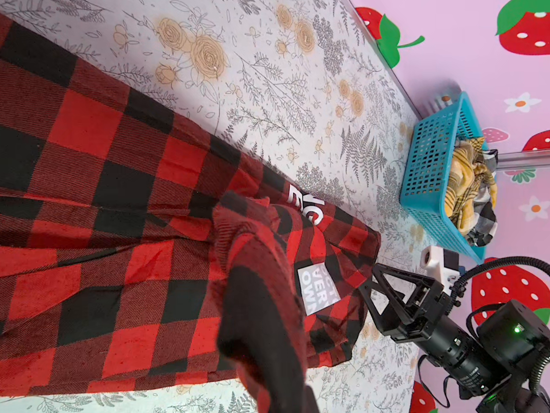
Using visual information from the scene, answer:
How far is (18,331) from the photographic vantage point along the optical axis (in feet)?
0.751

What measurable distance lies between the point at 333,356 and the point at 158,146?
1.184 ft

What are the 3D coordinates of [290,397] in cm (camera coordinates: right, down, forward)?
(0.5, 4.9, 8.1)

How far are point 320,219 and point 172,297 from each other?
0.718ft

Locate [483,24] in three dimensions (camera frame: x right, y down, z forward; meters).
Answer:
(0.352, -0.284, 0.505)

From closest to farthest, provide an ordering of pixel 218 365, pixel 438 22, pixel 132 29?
pixel 132 29 → pixel 218 365 → pixel 438 22

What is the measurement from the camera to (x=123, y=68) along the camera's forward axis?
297mm

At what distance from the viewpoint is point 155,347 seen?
0.287 m

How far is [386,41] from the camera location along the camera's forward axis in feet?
1.924

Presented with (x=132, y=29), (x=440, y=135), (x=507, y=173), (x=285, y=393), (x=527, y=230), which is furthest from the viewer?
(x=507, y=173)

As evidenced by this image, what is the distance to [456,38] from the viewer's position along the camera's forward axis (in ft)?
1.771

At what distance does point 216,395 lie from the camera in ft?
1.150

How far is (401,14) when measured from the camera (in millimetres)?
533

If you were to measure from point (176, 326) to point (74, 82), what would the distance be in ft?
0.703

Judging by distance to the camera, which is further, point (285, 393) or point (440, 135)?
point (440, 135)

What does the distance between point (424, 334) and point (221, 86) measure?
35.9cm

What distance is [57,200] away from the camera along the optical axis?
0.246m

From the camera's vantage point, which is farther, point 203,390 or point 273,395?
point 203,390

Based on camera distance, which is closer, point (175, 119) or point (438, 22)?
point (175, 119)

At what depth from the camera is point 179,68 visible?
1.079 ft

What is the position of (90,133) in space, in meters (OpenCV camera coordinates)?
(-0.149, -0.054, 0.263)

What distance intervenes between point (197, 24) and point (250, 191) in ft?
0.569

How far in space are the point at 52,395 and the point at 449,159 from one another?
2.054 ft
